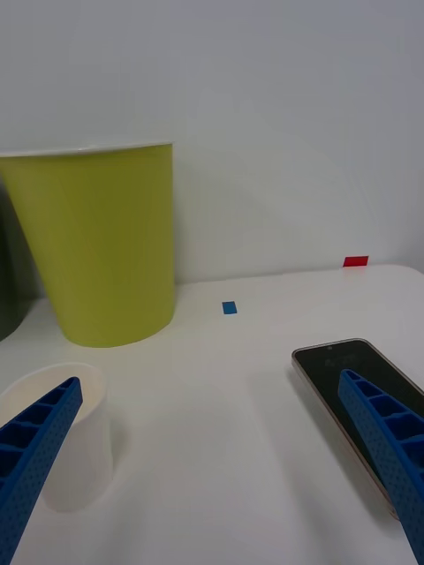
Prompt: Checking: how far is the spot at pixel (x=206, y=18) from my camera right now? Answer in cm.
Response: 44.0

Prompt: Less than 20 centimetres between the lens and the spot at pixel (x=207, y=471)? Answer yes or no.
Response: No.

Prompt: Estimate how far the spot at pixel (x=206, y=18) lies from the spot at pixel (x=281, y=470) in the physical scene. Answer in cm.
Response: 51.7

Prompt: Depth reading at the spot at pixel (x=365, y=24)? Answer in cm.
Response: 46.2

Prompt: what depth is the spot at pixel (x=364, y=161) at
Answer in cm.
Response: 54.1

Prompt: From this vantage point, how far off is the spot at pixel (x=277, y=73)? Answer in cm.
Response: 47.5

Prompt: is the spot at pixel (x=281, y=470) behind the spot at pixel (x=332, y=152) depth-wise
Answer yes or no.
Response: No.

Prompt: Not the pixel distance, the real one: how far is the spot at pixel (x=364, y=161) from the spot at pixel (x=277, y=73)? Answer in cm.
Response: 19.1

